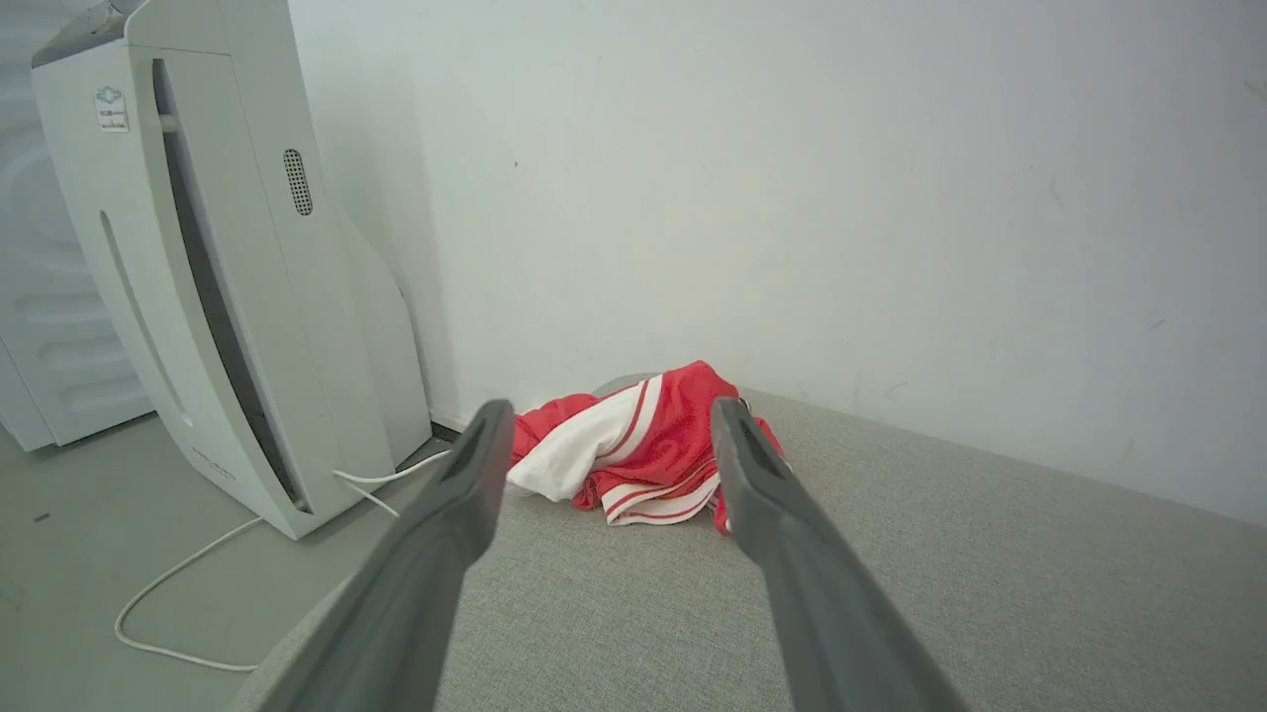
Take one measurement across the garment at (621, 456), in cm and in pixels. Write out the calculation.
Actual size: about 9.5 cm
Edge pixels: (616, 525), (627, 387)
Size in the image = sqrt((627 - 616)^2 + (525 - 387)^2) = 138 px
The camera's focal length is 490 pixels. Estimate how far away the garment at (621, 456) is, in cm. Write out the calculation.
Distance from the camera = focal length * actual size / size in the image = 490 * 9.5 / 138 = 33.7 cm
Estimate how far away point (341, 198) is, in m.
0.945
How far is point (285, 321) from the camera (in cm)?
65.2
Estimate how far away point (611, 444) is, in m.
0.331
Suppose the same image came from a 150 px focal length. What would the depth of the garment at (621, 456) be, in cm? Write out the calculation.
Distance from the camera = focal length * actual size / size in the image = 150 * 9.5 / 138 = 10.3 cm
